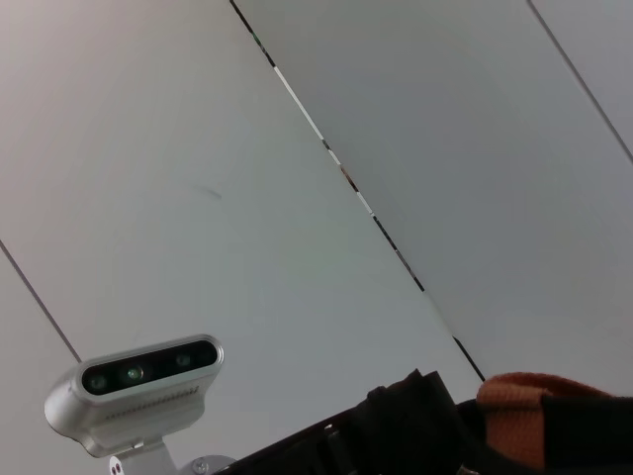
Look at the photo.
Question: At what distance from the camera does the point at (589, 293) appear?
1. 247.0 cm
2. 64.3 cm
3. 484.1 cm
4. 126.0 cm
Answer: 2

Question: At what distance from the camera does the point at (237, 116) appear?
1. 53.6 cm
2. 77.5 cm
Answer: 2

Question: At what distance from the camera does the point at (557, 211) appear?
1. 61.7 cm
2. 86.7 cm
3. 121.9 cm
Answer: 1

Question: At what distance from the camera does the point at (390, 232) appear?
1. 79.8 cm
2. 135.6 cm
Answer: 1

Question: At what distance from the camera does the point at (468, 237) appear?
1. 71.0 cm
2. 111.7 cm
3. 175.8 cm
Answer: 1

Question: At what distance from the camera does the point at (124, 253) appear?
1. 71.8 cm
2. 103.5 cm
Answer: 1

